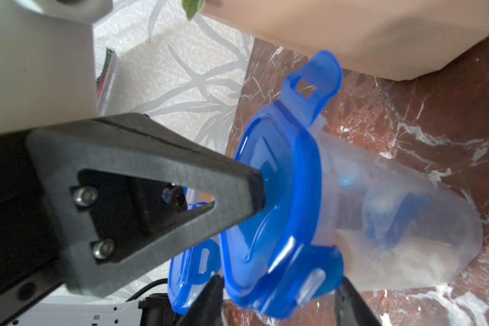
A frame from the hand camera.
For the jaws to reach the blue lid, they need to travel 0.00 m left, 0.03 m up and 0.01 m forward.
As shown by the wrist cam, the gripper reaches the lid clip in aim by moving up.
Relative to the gripper, the lid clip is on the right.
From the lens, the lid clip is about 0.08 m away.
